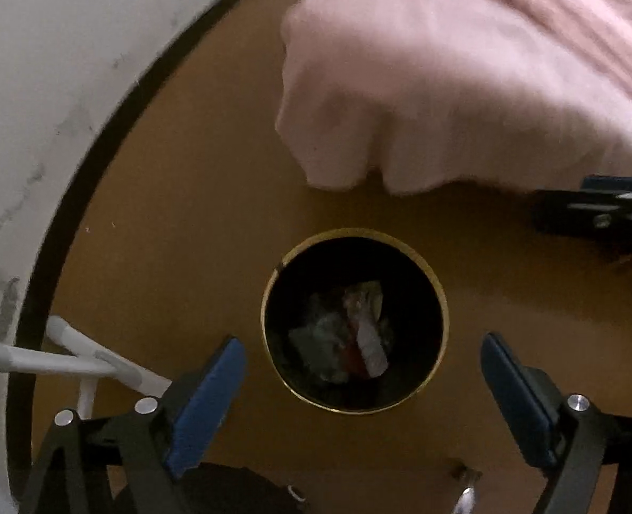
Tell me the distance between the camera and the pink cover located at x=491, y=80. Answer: 31.3 centimetres
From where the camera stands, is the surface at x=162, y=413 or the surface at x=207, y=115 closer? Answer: the surface at x=162, y=413
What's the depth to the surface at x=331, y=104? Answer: 38.5 centimetres
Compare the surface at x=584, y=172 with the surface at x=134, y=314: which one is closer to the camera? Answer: the surface at x=584, y=172
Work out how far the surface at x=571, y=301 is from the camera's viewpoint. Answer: 65.8 centimetres
